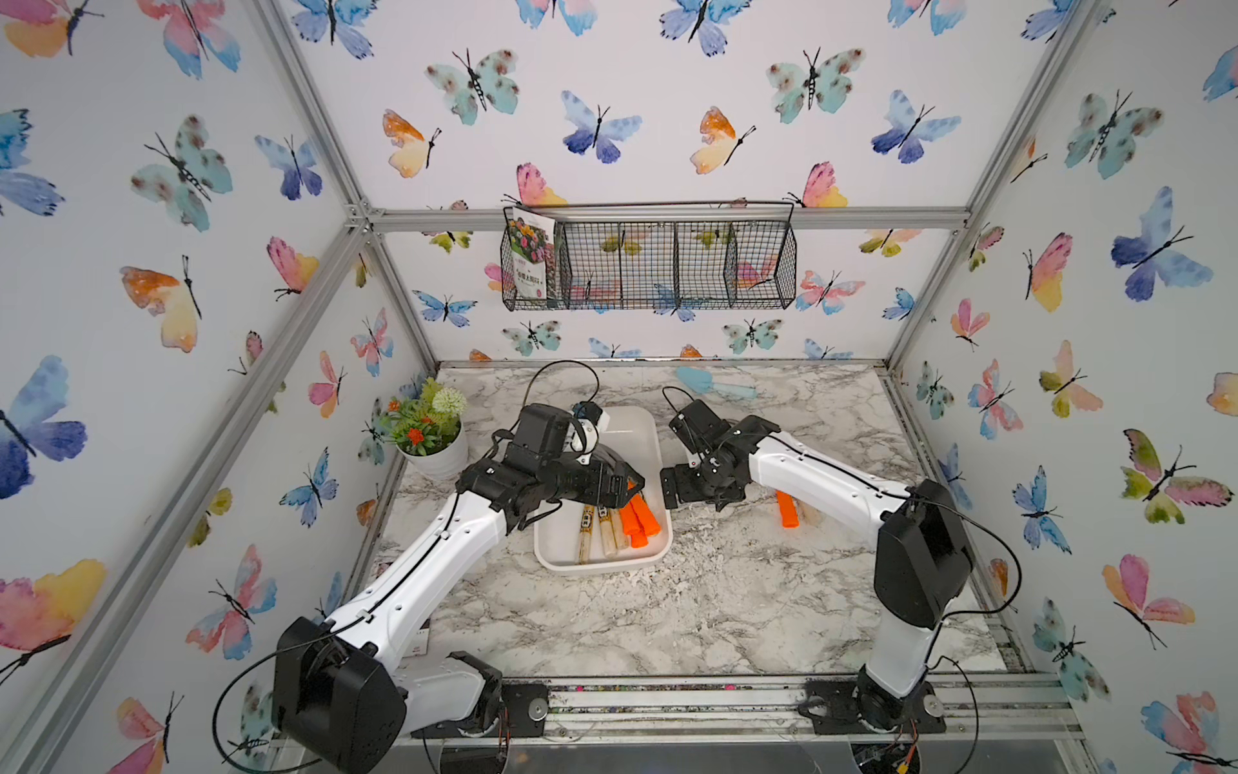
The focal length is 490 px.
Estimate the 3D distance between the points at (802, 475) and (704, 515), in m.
0.430
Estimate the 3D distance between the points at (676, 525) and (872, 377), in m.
0.648
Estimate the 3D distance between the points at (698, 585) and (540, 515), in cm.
35.9
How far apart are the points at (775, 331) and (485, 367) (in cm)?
74.4
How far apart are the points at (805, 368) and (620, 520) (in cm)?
63.0
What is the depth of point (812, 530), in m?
0.951
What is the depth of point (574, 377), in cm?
121.4
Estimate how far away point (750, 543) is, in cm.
93.2
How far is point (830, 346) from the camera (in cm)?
124.8
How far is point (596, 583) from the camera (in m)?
0.885
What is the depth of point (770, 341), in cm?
124.1
